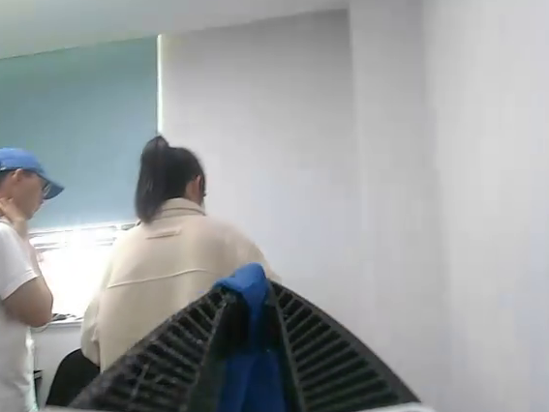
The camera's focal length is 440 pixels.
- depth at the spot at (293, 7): 6 ft
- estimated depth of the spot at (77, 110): 8 ft
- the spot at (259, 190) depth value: 6 ft
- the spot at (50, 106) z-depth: 8 ft
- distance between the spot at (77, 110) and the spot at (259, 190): 4 ft
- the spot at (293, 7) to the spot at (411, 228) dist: 4 ft
